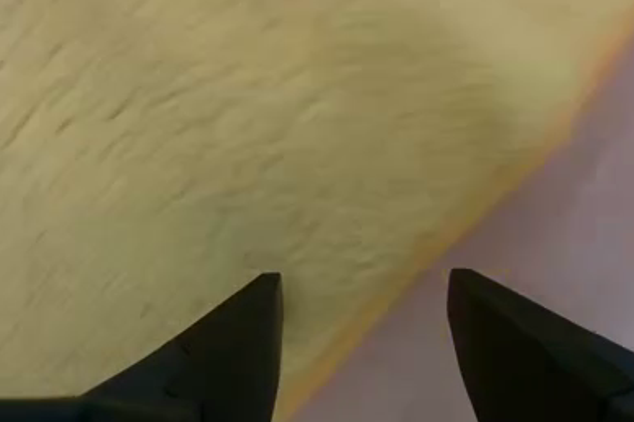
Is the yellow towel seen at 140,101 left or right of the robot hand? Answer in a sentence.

To bring the tool in line with the yellow towel seen at 140,101, nudge it left.

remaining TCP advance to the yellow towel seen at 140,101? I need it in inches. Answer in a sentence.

The along-axis distance from the fingertips to the yellow towel seen at 140,101 works out to 0.3 in.

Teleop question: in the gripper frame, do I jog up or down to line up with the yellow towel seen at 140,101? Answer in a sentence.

To aim directly at the yellow towel seen at 140,101, the end effector must shift, in its own frame, up.

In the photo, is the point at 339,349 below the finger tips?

Yes.

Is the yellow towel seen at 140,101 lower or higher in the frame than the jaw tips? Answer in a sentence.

In the frame, the yellow towel seen at 140,101 appears higher than the jaw tips.

